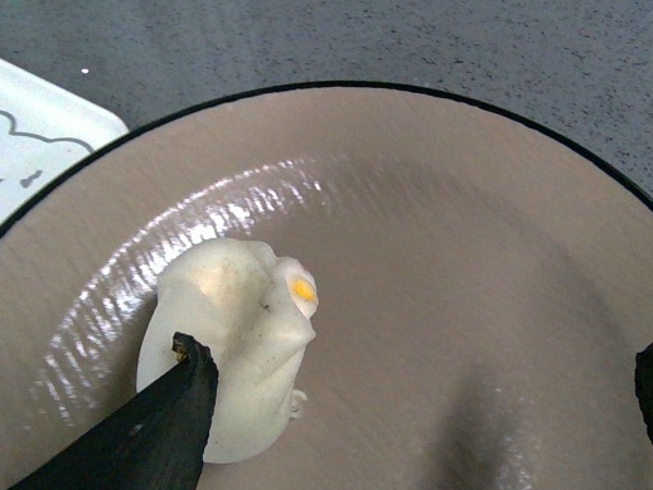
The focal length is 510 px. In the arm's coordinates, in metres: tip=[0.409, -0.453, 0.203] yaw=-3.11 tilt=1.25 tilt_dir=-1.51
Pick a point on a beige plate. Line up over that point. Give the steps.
Beige plate: at (496, 272)
Spot straight below the gripper: (419, 454)
Error right in the picture: about 0.028 m
Error up in the picture: about 0.055 m
Picture right, in the arm's axes = (cos(yaw), sin(yaw)) = (cos(-3.11), sin(-3.11)) = (-1.000, -0.032)
Picture up, in the arm's axes = (-sin(yaw), cos(yaw)) = (0.032, -1.000)
Move = error right * picture right + error up * picture up = 0.028 * (-1.000, -0.032) + 0.055 * (0.032, -1.000) = (-0.026, -0.056) m
Target = tip + move = (0.409, -0.453) + (-0.026, -0.056) = (0.383, -0.509) m
Distance to move = sqrt((-0.026)^2 + (-0.056)^2) = 0.062 m
Lined up before the move (within 0.02 m)? 0.062 >= 0.02, so no
